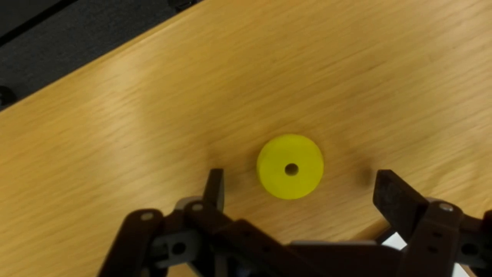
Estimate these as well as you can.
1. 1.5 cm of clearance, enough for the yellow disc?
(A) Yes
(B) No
B
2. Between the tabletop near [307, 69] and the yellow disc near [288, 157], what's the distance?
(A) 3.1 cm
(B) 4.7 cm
B
